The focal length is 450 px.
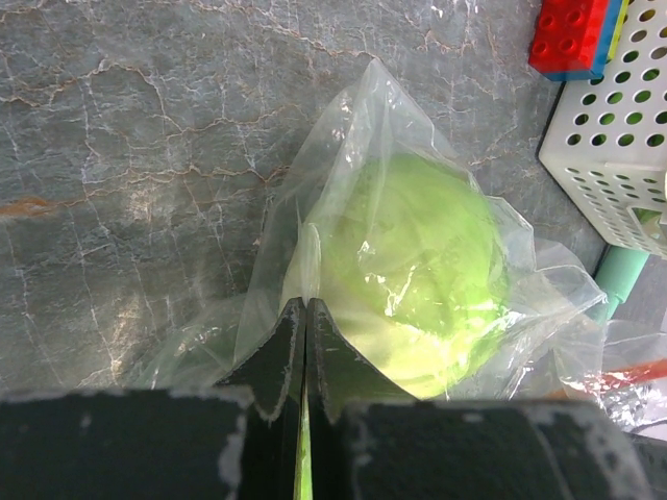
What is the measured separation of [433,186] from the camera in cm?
17.5

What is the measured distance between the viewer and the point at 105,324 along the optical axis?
15.8 cm

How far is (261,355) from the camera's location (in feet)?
0.31

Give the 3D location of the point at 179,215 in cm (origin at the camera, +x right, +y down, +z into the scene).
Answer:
(-5.8, -1.3, 16.7)

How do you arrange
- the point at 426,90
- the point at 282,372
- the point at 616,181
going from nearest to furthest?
the point at 282,372
the point at 426,90
the point at 616,181

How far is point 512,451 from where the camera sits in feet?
0.10

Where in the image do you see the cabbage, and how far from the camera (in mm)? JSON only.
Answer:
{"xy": [405, 271], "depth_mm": 157}

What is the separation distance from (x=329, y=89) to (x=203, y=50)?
0.06 metres

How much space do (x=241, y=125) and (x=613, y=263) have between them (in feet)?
1.35

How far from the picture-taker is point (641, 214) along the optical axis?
0.33 meters

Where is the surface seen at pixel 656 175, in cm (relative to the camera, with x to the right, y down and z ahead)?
(18.9, -4.4, 27.2)

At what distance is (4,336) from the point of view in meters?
0.14

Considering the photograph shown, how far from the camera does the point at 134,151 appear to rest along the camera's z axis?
151 mm

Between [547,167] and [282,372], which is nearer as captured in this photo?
[282,372]

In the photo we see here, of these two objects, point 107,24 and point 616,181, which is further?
point 616,181

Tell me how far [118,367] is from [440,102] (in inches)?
8.07

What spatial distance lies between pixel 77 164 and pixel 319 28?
0.365ft

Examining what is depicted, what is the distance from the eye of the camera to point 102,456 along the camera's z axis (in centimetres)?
3.0
